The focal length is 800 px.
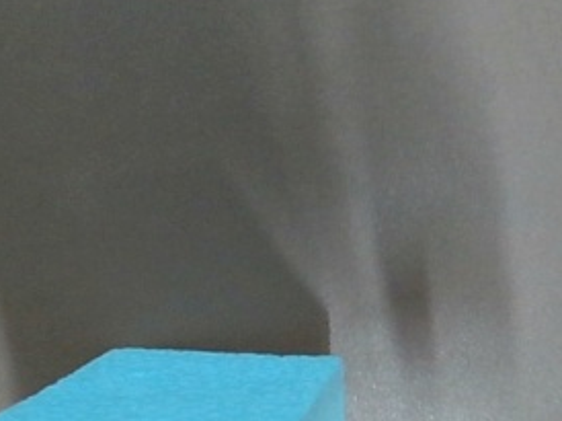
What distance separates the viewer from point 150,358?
0.632 ft

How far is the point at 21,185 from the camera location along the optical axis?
0.631 feet

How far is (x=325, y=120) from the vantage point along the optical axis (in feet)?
0.623

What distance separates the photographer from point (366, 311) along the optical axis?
0.196m

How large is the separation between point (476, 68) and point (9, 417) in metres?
0.128

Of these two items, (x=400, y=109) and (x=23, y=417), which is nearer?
(x=23, y=417)

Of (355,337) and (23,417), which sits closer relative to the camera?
(23,417)

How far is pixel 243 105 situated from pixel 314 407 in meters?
0.072

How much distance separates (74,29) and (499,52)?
100 mm

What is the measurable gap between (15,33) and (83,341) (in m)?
0.075

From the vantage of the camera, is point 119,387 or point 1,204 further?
point 1,204

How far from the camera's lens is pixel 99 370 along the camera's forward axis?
0.599ft

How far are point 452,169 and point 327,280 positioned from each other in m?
0.041

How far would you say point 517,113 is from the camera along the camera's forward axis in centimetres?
19.0

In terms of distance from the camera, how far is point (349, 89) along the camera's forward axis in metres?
0.189

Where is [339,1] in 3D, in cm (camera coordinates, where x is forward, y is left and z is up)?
(18.6, -1.4, 4.9)

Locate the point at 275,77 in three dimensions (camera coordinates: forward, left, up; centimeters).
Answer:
(18.9, 0.1, 3.2)

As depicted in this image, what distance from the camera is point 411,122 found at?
0.190 meters

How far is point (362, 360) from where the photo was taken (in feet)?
0.649

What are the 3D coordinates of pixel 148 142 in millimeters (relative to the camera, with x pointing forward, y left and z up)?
(191, 31, 16)

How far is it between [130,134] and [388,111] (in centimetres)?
6.2
